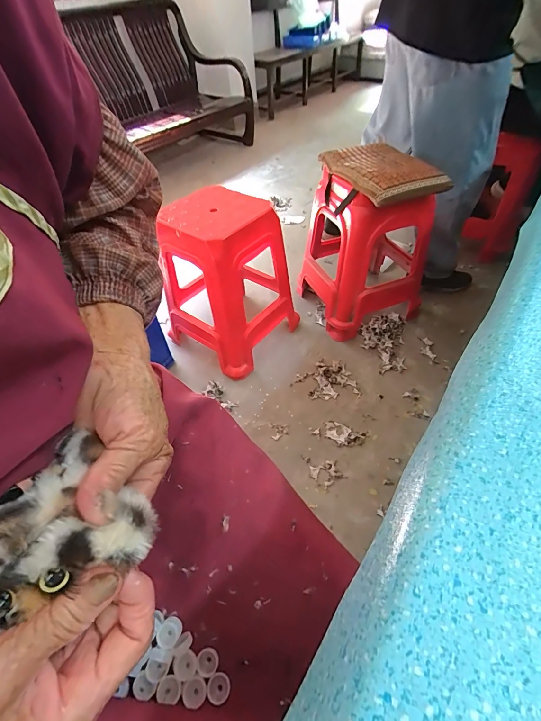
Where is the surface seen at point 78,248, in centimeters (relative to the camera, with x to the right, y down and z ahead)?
(-14.6, -8.6, 24.8)

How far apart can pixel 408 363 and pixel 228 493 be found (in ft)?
3.44

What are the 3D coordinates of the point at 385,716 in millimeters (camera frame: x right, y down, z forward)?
(37, 115, 105)

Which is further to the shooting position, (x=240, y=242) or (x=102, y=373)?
(x=240, y=242)

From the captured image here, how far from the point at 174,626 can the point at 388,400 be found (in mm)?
957

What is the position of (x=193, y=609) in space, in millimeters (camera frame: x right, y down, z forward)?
(-62, 200, 261)

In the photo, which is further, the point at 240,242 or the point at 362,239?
the point at 362,239

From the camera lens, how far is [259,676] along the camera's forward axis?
0.24m

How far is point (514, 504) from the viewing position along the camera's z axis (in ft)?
0.48

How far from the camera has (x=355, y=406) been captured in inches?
42.38

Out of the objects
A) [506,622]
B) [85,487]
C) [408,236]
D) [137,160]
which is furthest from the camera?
[408,236]

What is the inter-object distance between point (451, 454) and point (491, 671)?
3.18 inches

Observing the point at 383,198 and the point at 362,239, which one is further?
the point at 362,239

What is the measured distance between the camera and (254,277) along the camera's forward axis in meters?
1.33

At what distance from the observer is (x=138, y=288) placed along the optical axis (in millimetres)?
272

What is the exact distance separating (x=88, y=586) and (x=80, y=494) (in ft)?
0.15

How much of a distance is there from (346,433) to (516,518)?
2.893 ft

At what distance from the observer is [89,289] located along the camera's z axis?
0.25 m

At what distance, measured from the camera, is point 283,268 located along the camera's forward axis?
1.11m

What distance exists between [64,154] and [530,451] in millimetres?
303

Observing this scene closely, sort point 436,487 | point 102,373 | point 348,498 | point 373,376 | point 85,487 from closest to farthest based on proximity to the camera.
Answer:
1. point 436,487
2. point 85,487
3. point 102,373
4. point 348,498
5. point 373,376

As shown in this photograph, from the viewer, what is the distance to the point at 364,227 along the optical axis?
101.1 centimetres

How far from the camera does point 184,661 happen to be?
0.25 m
